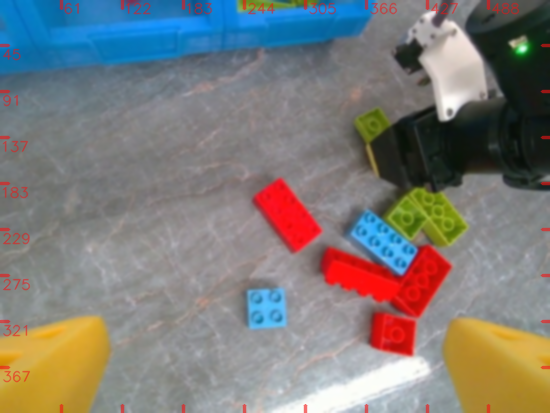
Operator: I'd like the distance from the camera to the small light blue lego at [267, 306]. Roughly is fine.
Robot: About 29 centimetres
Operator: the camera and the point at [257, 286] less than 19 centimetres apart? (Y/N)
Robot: N
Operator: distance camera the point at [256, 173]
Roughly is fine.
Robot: About 33 centimetres
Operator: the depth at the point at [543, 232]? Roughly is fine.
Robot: About 38 centimetres
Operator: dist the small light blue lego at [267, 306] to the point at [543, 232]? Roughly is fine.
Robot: About 33 centimetres
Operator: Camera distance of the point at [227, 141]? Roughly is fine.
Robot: About 33 centimetres
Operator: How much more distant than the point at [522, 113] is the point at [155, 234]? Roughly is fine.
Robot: About 10 centimetres
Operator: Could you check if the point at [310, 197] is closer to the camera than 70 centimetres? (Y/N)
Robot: Y
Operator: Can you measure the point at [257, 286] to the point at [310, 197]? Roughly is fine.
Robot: About 10 centimetres
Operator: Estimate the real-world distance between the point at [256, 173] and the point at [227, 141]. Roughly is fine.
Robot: About 4 centimetres
